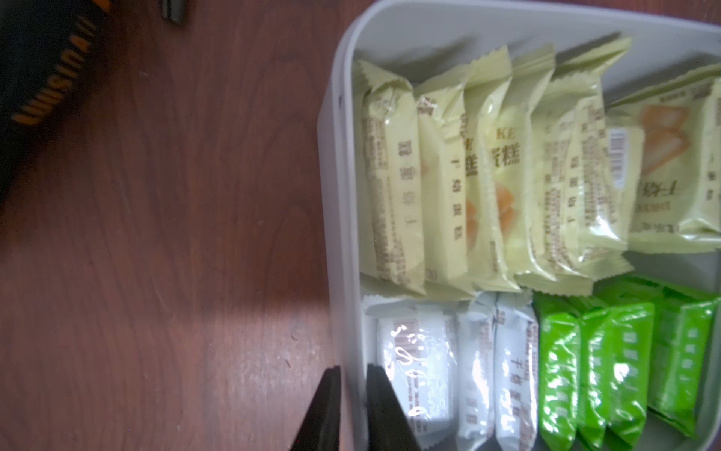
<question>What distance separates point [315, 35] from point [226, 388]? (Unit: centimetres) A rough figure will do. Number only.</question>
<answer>17</answer>
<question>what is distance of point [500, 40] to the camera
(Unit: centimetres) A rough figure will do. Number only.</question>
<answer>9</answer>
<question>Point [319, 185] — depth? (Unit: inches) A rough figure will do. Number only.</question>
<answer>5</answer>
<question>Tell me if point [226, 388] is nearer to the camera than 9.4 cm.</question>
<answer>Nope.</answer>
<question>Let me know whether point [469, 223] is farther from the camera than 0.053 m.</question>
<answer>Yep.</answer>
